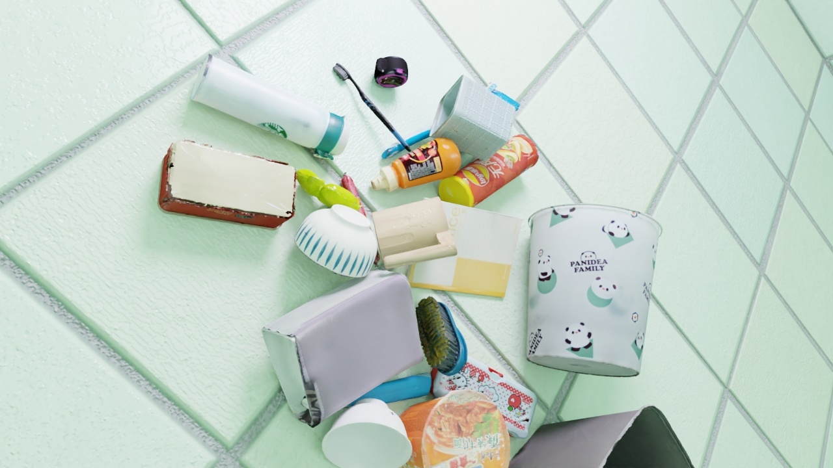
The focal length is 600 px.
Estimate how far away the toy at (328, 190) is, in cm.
86.8
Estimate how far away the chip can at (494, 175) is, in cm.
106.7
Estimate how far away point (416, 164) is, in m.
0.931
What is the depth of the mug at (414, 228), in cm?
87.3
